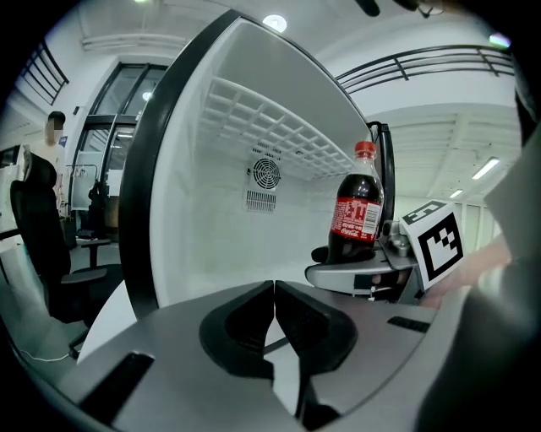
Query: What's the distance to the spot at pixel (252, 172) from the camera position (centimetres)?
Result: Roughly 31.2 centimetres.
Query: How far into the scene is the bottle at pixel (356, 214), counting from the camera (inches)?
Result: 4.8 inches or so.
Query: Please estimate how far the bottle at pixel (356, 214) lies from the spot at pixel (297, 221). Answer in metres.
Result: 0.300 metres or so.
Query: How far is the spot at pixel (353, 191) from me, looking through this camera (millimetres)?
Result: Its depth is about 124 millimetres.
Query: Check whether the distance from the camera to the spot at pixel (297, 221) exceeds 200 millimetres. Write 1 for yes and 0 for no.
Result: 1
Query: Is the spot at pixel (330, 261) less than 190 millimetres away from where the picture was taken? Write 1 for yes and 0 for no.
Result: 1
